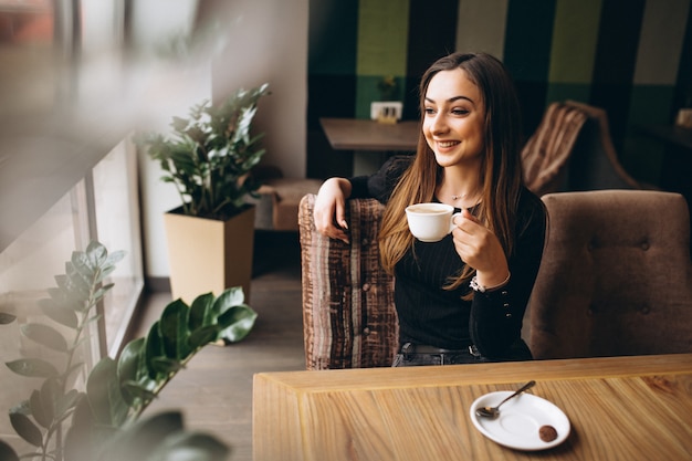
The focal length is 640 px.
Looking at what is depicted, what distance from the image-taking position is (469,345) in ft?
5.02

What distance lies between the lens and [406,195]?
154 centimetres

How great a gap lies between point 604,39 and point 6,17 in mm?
4021

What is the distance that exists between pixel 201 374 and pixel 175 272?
487 mm

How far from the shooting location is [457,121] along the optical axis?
139 cm

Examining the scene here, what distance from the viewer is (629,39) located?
441 cm

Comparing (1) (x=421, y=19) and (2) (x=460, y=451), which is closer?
(2) (x=460, y=451)

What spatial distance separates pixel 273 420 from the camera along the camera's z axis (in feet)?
3.48

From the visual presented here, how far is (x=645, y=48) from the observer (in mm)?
4445

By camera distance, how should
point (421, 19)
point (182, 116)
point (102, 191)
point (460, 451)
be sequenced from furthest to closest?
point (421, 19) > point (182, 116) > point (102, 191) > point (460, 451)

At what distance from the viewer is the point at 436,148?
1421 mm

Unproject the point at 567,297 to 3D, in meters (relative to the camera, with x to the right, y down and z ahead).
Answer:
(0.57, 0.17, 1.65)

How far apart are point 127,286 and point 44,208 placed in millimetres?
1593

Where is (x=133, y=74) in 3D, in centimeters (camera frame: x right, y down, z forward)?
(-88, -64, 264)

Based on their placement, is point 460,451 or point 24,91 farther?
point 24,91

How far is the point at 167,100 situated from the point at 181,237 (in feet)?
2.47

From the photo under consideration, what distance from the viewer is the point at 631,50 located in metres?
4.44

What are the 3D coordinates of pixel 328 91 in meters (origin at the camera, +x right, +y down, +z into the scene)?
(-0.12, -0.94, 4.33)

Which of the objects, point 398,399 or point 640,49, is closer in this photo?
point 398,399

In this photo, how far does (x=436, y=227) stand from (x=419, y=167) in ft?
1.16

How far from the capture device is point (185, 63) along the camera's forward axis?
293 centimetres

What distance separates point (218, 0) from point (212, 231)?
1.81m

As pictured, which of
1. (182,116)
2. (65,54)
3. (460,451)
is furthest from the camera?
(182,116)
